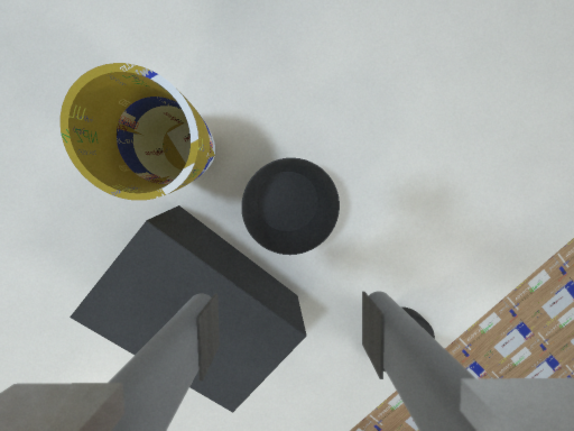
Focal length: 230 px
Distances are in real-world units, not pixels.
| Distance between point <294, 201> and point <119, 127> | 17.0 centimeters |
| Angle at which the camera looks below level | 77 degrees |
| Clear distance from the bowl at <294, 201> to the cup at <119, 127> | 3.8 centimeters |
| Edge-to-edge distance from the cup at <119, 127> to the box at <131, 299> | 2.5 centimeters |
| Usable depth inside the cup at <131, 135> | 10.4 centimeters |
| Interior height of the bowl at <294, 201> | 3.9 centimeters |
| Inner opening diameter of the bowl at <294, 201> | 9.3 centimeters |
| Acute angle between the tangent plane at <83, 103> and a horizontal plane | 88 degrees |
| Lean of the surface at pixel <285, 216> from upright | 90 degrees |
